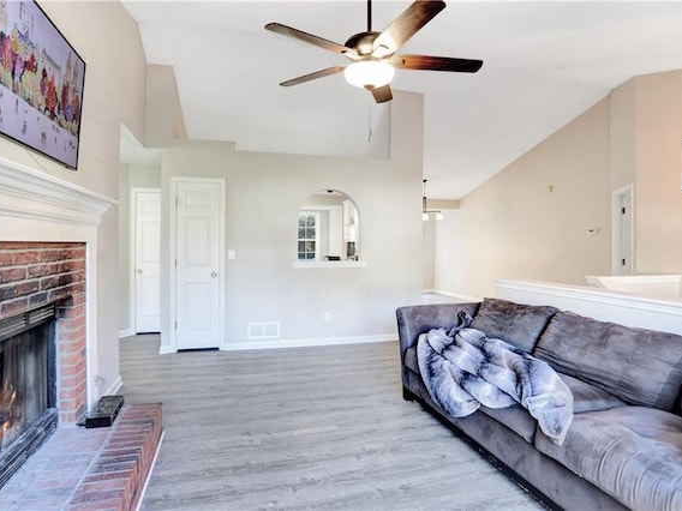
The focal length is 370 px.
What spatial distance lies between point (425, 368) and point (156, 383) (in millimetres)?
2449

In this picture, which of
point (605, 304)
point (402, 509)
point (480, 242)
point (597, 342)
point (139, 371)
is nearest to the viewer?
point (402, 509)

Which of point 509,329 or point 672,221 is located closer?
point 509,329

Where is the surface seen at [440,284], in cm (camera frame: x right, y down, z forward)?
(270, 81, 1013)

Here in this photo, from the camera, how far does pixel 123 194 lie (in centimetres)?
500

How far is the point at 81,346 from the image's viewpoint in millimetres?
2245

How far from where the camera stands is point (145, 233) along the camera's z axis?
5.13 m

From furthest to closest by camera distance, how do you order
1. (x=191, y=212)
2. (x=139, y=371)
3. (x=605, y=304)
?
1. (x=191, y=212)
2. (x=139, y=371)
3. (x=605, y=304)

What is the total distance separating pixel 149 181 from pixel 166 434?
12.4ft

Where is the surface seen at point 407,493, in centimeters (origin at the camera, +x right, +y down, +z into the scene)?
(34, 123, 190)

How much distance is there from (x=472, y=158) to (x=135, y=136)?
5.58 metres

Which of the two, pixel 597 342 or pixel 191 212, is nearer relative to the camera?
pixel 597 342

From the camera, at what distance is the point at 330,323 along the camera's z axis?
15.6 ft

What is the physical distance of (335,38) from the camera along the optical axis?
12.2 ft

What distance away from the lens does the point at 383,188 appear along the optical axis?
4.91 meters

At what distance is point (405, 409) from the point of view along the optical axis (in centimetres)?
286

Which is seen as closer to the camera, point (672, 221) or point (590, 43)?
point (590, 43)

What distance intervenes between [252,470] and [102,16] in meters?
3.37

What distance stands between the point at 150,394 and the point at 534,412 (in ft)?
9.57

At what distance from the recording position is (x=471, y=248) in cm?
871

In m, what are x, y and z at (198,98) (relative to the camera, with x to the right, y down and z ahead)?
(-1.82, -2.00, 4.68)

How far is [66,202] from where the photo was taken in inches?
76.8

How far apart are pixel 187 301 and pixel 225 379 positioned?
4.29 ft
